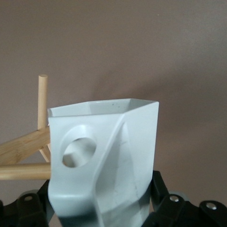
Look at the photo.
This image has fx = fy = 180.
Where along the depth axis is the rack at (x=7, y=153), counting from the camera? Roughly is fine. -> 168 millimeters
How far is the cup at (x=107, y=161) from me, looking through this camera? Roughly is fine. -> 109 millimeters
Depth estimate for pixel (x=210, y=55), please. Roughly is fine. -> 356 millimeters
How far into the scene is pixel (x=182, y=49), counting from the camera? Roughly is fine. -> 359 millimeters
